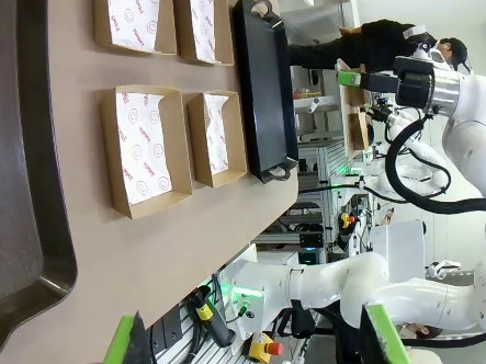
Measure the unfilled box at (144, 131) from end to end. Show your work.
Physical span ≈ 15.5 cm
Opposite edges: (139, 85), (155, 212)
Span in the image = √((155 - 139)² + (212 - 85)²) = 128 px
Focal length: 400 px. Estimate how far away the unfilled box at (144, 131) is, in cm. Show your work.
Depth = focal length × physical span / span in the image = 400 × 15.5 / 128 = 48.4 cm
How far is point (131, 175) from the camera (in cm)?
45.3
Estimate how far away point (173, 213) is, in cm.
54.1
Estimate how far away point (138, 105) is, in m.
0.465
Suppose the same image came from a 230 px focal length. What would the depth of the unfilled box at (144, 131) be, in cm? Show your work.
Depth = focal length × physical span / span in the image = 230 × 15.5 / 128 = 27.9 cm
